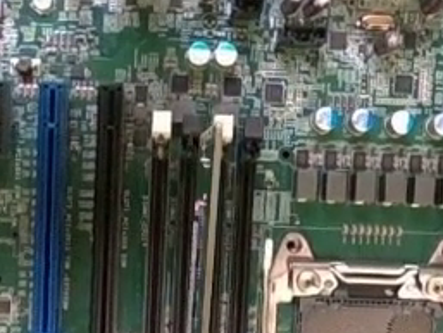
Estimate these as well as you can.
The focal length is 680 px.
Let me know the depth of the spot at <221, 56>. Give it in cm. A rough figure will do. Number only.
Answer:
24
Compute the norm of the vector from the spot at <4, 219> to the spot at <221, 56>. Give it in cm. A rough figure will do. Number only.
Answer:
10
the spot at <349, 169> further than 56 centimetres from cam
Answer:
no
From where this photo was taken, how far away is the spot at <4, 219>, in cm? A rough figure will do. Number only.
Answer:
24
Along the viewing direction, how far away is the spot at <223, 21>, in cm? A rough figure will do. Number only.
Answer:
25
